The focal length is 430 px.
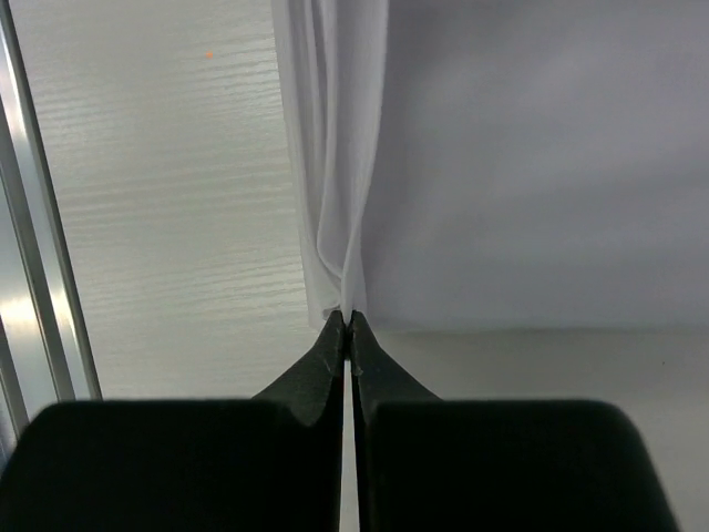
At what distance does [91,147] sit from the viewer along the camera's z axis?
18.2cm

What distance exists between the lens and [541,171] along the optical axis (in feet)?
0.509

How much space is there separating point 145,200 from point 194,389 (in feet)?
0.285

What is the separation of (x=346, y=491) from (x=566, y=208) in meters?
0.152

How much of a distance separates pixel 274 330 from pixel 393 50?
4.69 inches

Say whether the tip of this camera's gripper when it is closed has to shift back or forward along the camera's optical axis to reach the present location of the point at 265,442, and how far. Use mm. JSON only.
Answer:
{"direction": "back", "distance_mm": 113}

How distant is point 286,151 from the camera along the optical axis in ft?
0.554

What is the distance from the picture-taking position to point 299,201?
0.550 ft

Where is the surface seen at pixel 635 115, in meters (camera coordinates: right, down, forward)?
(0.097, -0.052, 0.147)

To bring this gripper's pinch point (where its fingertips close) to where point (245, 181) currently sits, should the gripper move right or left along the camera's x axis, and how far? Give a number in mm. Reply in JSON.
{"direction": "left", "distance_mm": 41}

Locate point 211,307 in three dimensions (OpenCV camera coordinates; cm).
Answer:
(-6.1, 1.8, 18.7)

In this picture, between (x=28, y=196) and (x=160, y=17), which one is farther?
(x=28, y=196)

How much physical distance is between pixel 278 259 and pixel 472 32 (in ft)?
0.363

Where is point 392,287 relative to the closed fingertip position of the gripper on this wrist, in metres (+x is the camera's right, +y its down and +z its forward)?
(0.018, -0.013, 0.021)

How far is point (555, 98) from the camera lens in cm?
15.0

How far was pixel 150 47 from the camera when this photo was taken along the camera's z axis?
170 mm

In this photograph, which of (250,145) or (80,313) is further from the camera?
(80,313)

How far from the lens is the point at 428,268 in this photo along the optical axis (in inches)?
6.59

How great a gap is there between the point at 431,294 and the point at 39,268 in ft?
0.581

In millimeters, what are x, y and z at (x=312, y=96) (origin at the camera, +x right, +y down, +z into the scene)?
(-15, -63, 160)

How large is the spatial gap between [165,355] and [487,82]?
17.5 cm

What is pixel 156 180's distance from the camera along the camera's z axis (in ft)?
0.590

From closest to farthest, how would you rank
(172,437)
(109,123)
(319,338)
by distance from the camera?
1. (172,437)
2. (319,338)
3. (109,123)

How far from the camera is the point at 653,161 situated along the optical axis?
149mm

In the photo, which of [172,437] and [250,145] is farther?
[250,145]

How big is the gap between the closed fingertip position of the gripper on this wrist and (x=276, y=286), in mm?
45

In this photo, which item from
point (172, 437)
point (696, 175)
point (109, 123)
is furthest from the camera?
point (109, 123)
